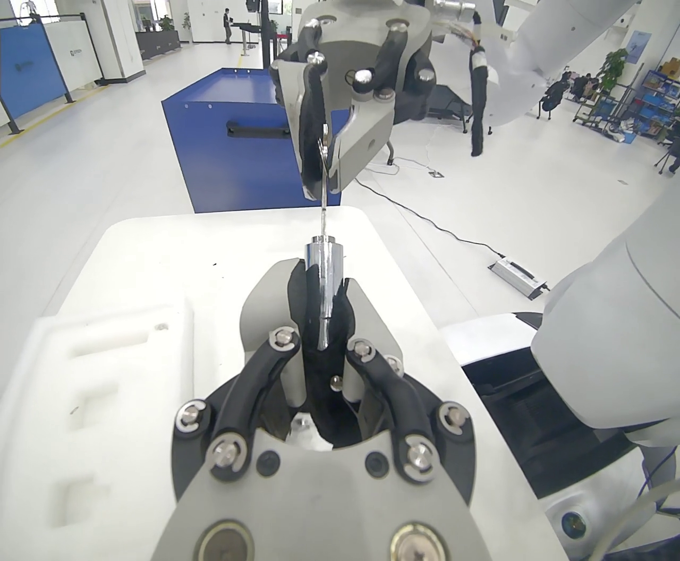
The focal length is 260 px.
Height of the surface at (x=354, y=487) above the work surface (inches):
10.1
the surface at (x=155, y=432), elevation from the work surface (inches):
1.1
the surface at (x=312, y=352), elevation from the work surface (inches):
9.0
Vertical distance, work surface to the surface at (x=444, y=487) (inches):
10.1
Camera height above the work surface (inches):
12.7
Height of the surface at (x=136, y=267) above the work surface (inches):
0.0
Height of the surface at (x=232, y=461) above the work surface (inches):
10.0
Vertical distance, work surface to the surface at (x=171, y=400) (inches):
1.2
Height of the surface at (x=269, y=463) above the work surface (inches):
9.9
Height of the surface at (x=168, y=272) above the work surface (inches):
0.0
